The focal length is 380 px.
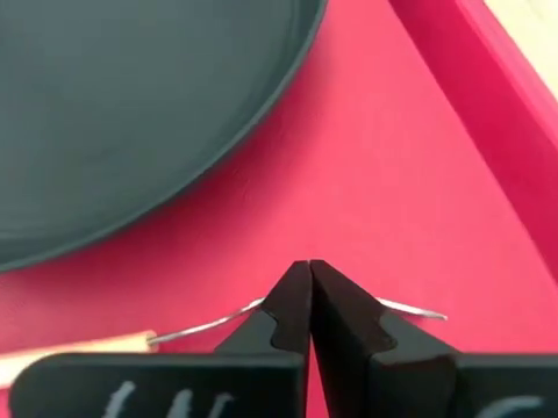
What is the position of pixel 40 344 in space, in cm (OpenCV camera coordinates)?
(-8.5, 4.8, 13.0)

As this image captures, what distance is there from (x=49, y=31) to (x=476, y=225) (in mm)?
205

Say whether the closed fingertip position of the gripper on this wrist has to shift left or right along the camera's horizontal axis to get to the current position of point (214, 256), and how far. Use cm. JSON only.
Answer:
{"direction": "left", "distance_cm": 3.1}

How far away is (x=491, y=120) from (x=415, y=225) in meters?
0.047

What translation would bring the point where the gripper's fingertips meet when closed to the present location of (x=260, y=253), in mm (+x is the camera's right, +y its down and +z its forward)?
(-15, -3, 24)

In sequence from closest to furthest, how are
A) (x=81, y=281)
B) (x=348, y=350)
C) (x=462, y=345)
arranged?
(x=348, y=350)
(x=462, y=345)
(x=81, y=281)

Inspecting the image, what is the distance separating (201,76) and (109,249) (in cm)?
8.0

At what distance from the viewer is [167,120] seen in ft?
0.496

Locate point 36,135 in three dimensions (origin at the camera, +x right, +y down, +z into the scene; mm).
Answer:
(-104, -32, 157)

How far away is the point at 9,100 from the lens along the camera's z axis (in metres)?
0.164

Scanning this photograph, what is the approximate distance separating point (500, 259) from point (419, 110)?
0.202ft

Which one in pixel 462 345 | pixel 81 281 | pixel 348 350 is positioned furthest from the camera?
pixel 81 281

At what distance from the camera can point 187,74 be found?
6.21 inches

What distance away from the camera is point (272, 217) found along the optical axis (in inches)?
5.40

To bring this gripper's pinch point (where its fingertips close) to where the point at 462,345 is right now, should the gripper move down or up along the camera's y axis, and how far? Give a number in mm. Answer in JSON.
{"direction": "down", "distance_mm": 23}

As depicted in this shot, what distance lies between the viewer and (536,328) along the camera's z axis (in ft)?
0.378

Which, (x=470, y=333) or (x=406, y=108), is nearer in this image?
(x=470, y=333)

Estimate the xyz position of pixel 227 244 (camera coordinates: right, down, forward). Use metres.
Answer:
(-0.019, 0.013, 0.136)

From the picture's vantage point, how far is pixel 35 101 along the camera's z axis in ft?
0.535

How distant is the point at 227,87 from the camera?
15.2 cm

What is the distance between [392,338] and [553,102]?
107 mm

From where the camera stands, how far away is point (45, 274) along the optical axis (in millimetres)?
140

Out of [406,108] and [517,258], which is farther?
[406,108]

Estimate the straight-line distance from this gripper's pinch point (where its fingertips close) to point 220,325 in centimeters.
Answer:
3.8

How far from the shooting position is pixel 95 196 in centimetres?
14.2

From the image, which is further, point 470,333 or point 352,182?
point 352,182

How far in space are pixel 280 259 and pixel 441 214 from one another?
58 mm
